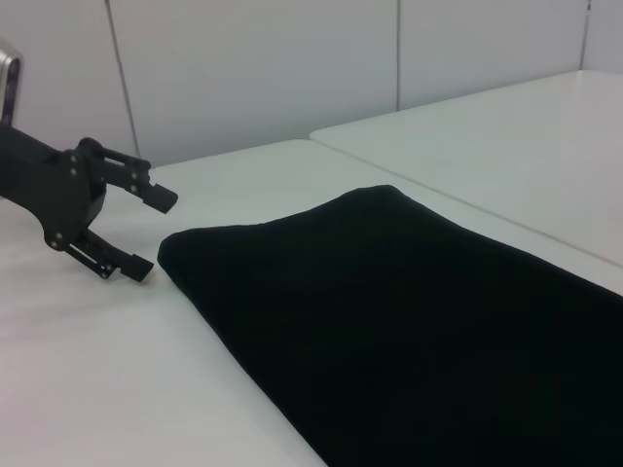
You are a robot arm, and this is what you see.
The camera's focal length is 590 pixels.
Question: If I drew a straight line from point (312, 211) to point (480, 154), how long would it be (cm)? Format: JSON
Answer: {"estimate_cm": 24.8}

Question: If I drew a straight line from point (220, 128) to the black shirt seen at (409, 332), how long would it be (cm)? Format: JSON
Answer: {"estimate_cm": 52.1}

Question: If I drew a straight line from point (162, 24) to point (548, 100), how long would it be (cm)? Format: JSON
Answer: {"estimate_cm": 56.7}

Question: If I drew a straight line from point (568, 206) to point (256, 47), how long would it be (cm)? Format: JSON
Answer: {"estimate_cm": 45.5}

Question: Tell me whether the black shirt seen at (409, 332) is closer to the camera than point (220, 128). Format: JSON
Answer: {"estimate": true}

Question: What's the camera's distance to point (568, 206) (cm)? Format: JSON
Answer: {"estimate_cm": 53.4}

